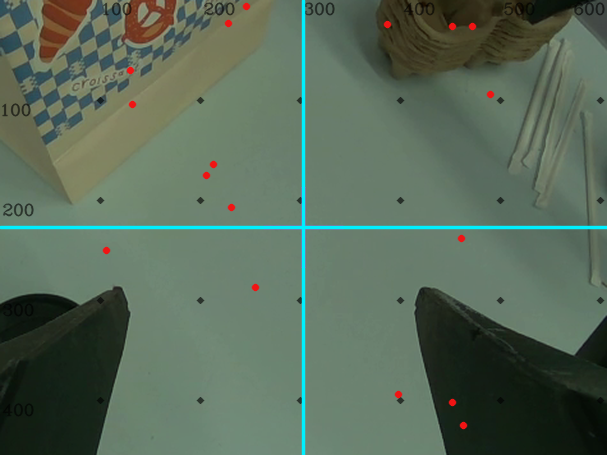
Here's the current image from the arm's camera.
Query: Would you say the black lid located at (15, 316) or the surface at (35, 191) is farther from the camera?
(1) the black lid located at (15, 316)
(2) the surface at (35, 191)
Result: (2) the surface at (35, 191)
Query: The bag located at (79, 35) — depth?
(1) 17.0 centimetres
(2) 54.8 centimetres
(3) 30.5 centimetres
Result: (3) 30.5 centimetres
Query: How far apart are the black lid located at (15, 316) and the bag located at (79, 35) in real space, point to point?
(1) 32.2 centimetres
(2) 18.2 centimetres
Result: (2) 18.2 centimetres
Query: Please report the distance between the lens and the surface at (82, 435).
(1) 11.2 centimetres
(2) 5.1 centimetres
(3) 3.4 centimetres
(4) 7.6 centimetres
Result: (1) 11.2 centimetres
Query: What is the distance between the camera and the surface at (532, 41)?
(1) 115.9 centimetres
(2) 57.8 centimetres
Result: (2) 57.8 centimetres
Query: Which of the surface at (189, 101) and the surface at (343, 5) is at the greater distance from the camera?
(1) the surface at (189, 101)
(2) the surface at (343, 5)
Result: (2) the surface at (343, 5)
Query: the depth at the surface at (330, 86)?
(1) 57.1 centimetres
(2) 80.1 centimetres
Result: (1) 57.1 centimetres
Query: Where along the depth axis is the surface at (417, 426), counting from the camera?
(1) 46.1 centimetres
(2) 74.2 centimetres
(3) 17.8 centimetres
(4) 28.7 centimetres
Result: (1) 46.1 centimetres
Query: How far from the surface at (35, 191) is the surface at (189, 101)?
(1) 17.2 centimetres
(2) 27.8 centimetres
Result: (1) 17.2 centimetres
